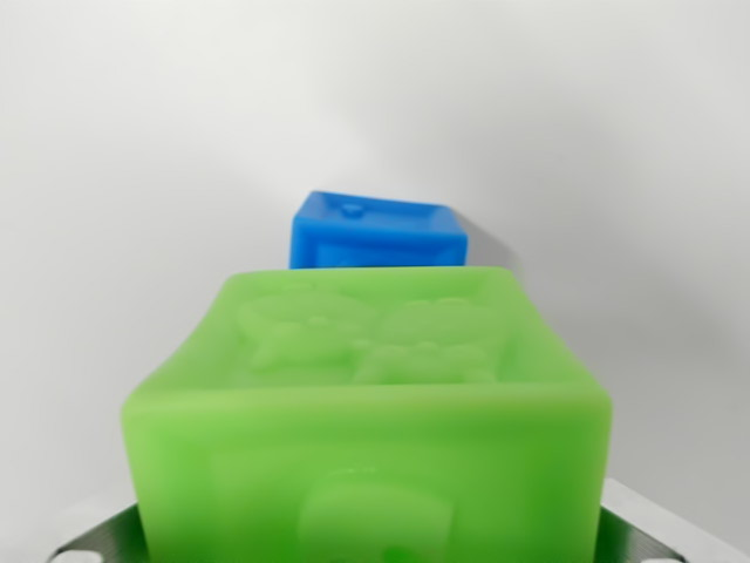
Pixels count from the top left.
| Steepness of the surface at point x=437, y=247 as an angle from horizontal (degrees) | 3° |
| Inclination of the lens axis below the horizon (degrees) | 74° |
